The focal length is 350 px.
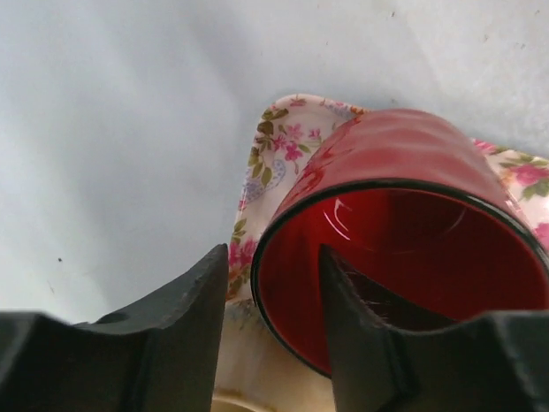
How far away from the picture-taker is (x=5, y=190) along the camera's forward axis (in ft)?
0.83

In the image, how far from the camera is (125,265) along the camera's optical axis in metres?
0.25

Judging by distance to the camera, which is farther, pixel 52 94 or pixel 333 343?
pixel 52 94

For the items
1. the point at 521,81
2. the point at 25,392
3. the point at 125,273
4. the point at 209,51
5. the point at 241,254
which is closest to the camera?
the point at 25,392

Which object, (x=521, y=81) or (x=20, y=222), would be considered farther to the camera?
(x=20, y=222)

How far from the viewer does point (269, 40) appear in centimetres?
17.5

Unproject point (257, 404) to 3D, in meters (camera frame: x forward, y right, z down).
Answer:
(0.130, -0.006, 0.076)

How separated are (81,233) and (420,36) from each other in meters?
0.24

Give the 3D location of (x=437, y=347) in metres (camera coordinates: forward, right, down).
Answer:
(0.045, 0.021, 0.019)

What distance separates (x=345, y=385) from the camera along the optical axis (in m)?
0.09

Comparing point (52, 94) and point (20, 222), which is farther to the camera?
point (20, 222)

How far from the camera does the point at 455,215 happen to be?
171 mm

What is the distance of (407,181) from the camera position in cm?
8.5

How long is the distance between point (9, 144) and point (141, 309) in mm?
229

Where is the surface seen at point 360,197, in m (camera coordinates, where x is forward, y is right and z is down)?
(0.181, 0.045, -0.004)

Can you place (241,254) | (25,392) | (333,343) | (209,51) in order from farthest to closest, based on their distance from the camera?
(241,254)
(209,51)
(333,343)
(25,392)

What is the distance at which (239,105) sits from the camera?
0.620 feet

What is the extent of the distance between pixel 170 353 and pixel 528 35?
185 millimetres

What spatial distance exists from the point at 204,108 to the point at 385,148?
0.394ft

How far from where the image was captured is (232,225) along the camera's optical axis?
21.4cm

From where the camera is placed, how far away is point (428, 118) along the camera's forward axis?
0.15m

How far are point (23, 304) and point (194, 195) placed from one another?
20.1 centimetres
